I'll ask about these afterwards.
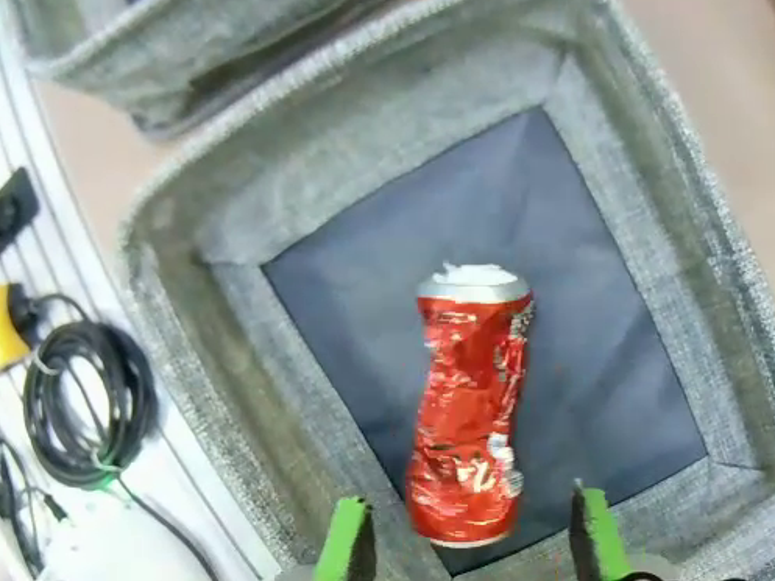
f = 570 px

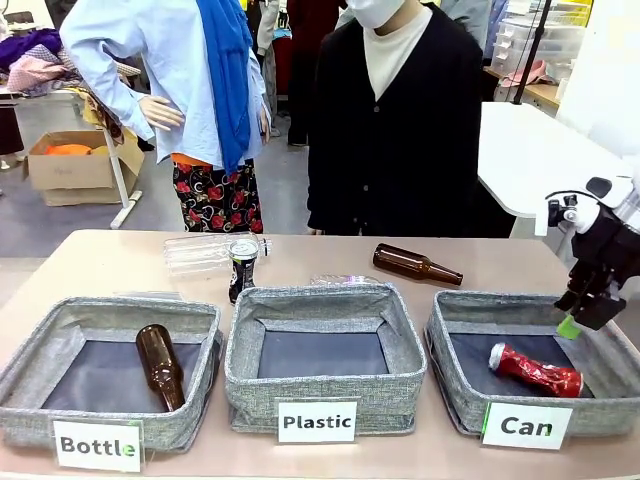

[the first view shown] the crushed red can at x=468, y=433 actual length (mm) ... 123
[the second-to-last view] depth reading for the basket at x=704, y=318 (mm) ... 256
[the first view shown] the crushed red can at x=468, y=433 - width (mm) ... 40
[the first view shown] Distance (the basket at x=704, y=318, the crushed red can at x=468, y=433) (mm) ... 128
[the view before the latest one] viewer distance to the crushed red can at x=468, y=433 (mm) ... 235
